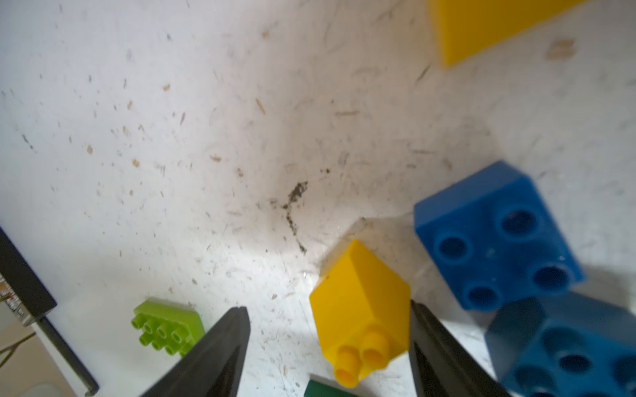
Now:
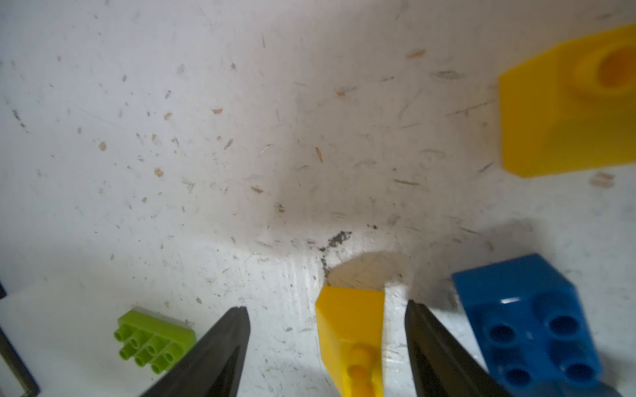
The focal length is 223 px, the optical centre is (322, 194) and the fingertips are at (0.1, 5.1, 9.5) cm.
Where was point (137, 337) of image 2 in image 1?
[150, 323]
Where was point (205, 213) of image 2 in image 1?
[179, 193]
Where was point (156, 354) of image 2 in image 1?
[166, 337]
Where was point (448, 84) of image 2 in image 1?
out of view
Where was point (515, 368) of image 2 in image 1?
[478, 286]
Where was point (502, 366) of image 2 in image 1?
[464, 288]
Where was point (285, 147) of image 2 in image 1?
[229, 107]
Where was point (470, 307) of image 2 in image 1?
[421, 226]
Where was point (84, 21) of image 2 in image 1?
[51, 33]
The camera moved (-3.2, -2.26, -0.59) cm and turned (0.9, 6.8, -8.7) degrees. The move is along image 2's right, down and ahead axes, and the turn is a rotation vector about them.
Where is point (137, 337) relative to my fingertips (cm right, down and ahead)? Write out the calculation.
Match in image 1: (150, 323)
Lens distortion: small
Corrected for the turn = (150, 323) rotated by (-0.9, -6.8, 8.7) degrees = (80, 310)
Parallax in x = 80 - 137 = -57 px
Pixels from centre = 80 - 322 = -242 px
Depth = (focal length × move right - pixels from centre × move ahead) / parallax = (223 × (-3.2) - (-242) × (-0.59)) / (-57) = (-713.6 - 142.78) / (-57) = -856.38 / (-57) = 15.0 cm
Right of the camera ≈ -12.5 cm
Down from the camera ≈ 9.0 cm
Offset = (right, down, depth) - fingertips = (-12.5, 9.0, 15.0) - (0.1, 5.1, 9.5) = (-12.6, 3.9, 5.5) cm
Between the fingers? no
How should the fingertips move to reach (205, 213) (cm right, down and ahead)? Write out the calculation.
Match in image 1: (179, 193)
Lens distortion: small
Corrected for the turn = (179, 193) rotated by (-0.9, -6.8, 8.7) degrees = (140, 171)
Parallax in x = 140 - 205 = -65 px
Pixels from centre = 140 - 322 = -182 px
Depth = (focal length × move right - pixels from centre × move ahead) / parallax = (223 × (-3.2) - (-182) × (-0.59)) / (-65) = (-713.6 - 107.38) / (-65) = -820.98 / (-65) = 12.6 cm
Right of the camera = (x - centre x) × depth / focal length = (205 - 322) × 12.6 / 223 = -6.6 cm
Down from the camera = (y - centre y) × depth / focal length = (213 - 194) × 12.6 / 223 = 1.1 cm
Offset = (right, down, depth) - fingertips = (-6.6, 1.1, 12.6) - (0.1, 5.1, 9.5) = (-6.7, -4.0, 3.1) cm
Between the fingers? no
